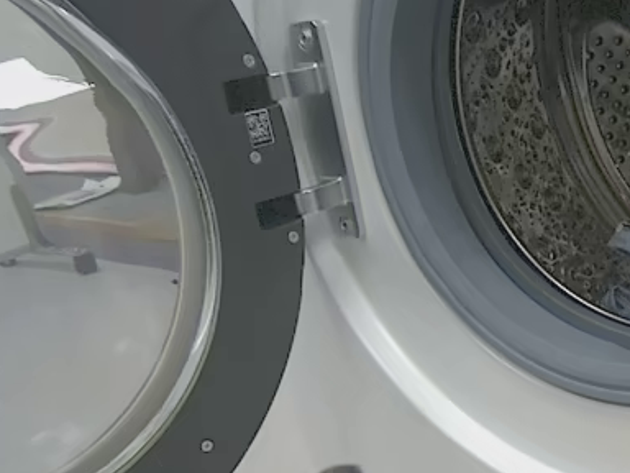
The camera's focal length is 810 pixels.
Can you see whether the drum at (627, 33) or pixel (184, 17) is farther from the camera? The drum at (627, 33)
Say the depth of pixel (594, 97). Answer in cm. ~79.5 centimeters
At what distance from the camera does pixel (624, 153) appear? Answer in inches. ~30.9 inches
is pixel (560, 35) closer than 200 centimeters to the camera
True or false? True
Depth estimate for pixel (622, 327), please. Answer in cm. ~51.4 centimeters
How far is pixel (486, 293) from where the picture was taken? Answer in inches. ~21.3 inches
